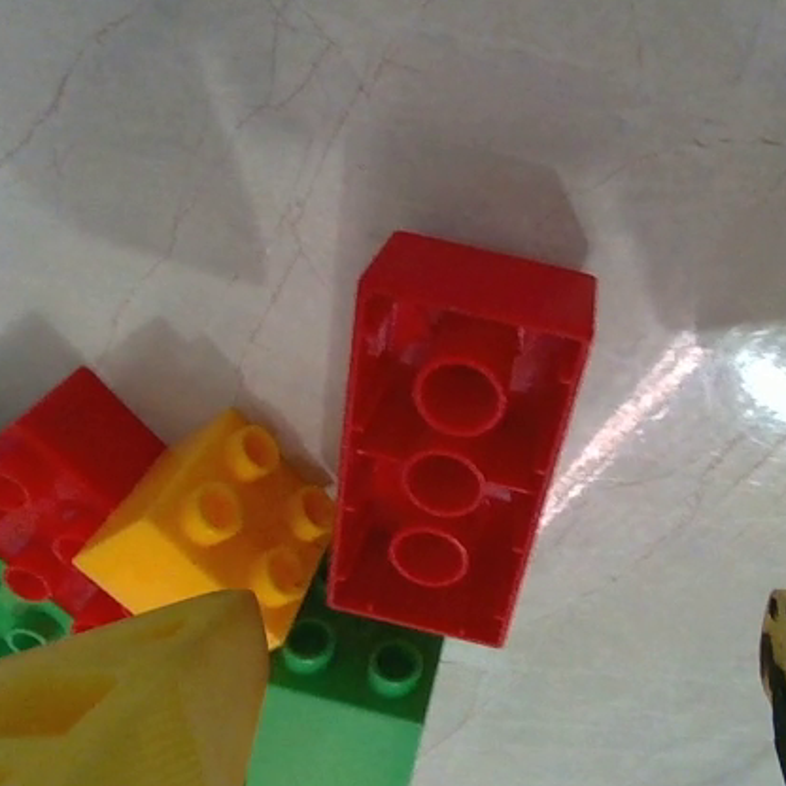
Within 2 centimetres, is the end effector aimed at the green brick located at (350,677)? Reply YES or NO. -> NO
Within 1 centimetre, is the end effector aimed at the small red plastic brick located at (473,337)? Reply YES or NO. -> NO
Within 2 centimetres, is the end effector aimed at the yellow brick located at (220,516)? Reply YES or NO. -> NO
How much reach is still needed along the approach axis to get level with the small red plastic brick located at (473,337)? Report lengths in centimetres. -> 2.5 centimetres
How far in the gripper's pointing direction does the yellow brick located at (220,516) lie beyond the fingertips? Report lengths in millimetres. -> 30 millimetres
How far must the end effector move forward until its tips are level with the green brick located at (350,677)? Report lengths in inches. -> 0.9 inches
